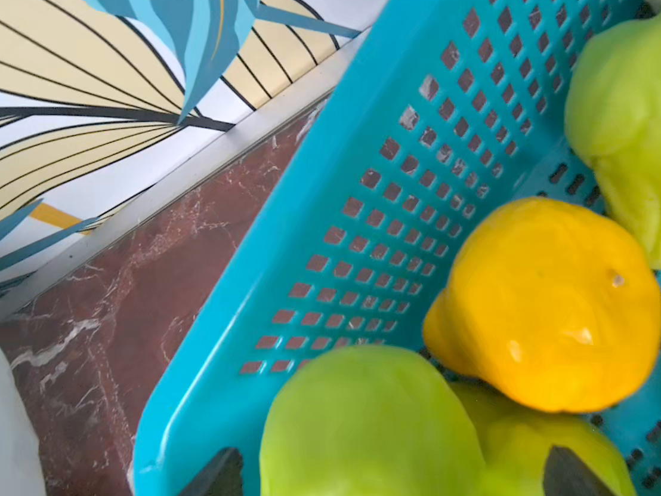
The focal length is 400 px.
Taking x as the pixel column, increasing rightward, which object would argmax over x return: the green pear located at (367,475) or the orange pear located at (546,308)?
the orange pear

To shift the view from the orange pear located at (546,308) toward the green pear located at (367,475), should the camera pan right or left?
left

